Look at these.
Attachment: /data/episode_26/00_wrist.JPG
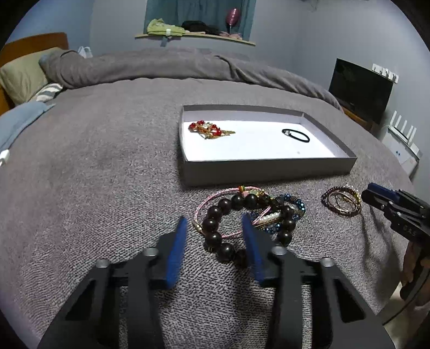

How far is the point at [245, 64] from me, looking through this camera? about 0.703 m
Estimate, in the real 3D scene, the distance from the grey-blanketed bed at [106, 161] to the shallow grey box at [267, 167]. about 0.215 m
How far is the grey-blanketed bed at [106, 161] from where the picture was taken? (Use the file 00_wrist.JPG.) about 0.204 m
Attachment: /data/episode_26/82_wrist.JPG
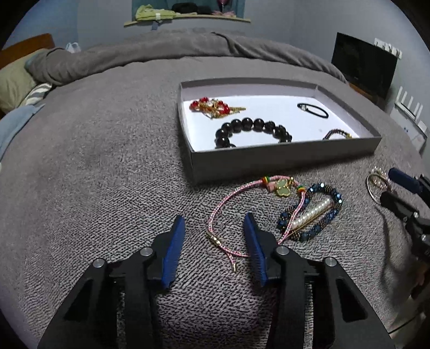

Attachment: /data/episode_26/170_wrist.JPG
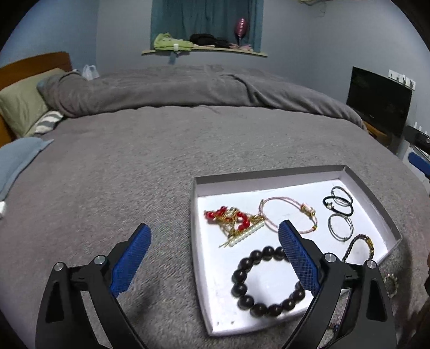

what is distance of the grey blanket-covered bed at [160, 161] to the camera about 0.311 m
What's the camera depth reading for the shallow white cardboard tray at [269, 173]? about 0.242 m
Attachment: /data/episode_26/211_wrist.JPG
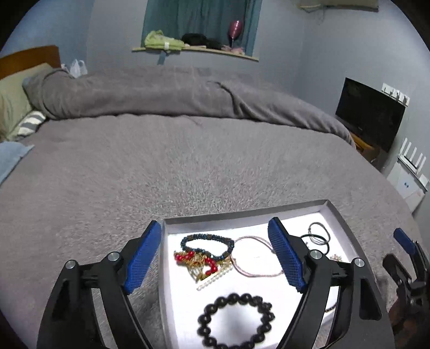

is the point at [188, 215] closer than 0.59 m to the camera yep
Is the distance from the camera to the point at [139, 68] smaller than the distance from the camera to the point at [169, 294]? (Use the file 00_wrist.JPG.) nope
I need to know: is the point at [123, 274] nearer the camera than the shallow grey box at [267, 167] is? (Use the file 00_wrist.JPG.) yep
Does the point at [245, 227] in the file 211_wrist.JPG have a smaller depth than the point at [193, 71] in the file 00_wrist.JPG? yep
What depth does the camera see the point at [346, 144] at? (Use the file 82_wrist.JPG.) about 0.144 m
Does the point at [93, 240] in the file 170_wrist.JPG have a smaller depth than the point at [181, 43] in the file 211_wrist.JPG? yep
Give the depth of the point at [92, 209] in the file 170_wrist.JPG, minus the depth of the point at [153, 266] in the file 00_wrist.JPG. 0.140 m
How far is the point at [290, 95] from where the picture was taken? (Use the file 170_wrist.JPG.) about 0.638 m
